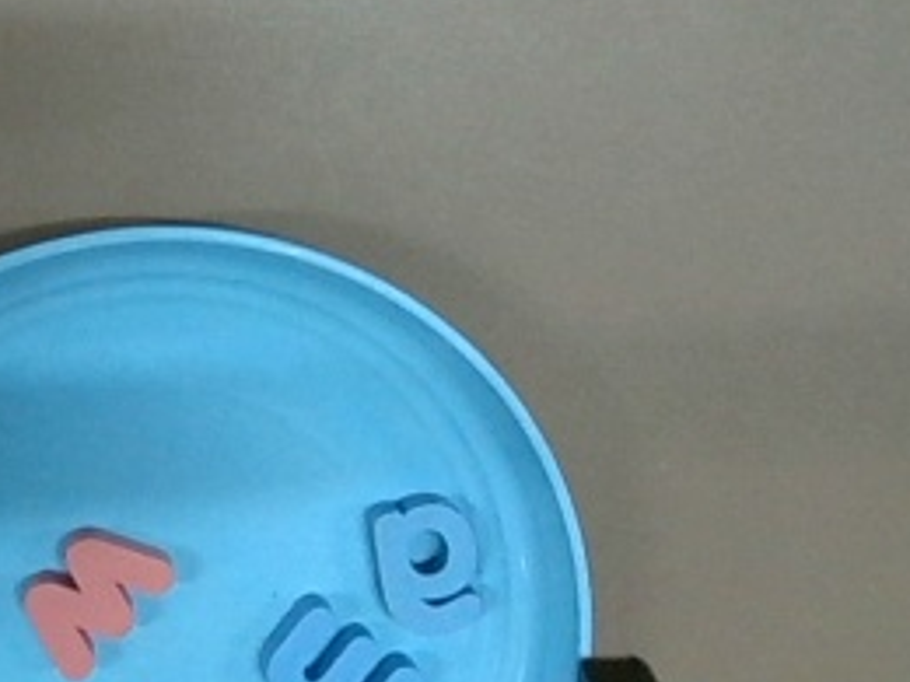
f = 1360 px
Question: How wide does the hand have to open to take the red letter at 99,603? Roughly is fine.
Answer: approximately 22 millimetres

Question: From end to end, how long is the red letter at 99,603? Roughly is fine.
Answer: approximately 31 millimetres

